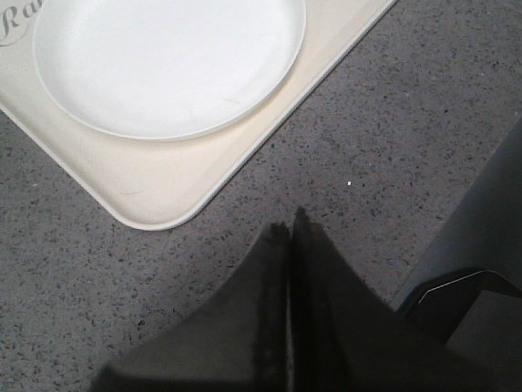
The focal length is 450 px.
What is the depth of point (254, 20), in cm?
32.3
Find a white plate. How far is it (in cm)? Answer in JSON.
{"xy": [157, 46], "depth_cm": 31.7}
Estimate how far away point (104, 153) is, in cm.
28.5
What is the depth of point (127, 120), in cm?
29.1
